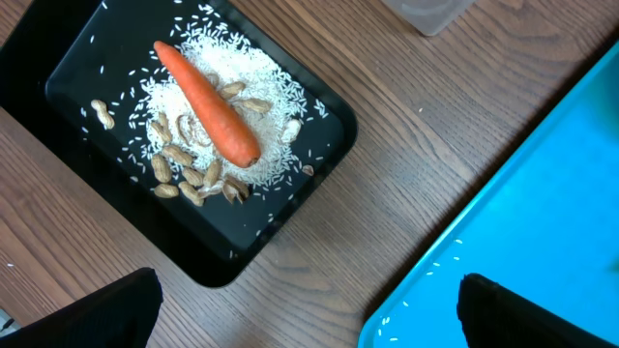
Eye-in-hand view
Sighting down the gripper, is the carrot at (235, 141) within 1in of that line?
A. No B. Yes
A
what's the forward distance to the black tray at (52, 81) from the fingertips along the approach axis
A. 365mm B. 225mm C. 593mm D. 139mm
B
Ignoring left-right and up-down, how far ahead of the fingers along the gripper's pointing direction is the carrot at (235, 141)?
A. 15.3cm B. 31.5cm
A
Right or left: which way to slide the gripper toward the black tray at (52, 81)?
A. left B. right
A
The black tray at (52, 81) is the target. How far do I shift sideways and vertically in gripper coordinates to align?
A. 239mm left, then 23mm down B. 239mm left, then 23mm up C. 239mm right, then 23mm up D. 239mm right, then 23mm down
B
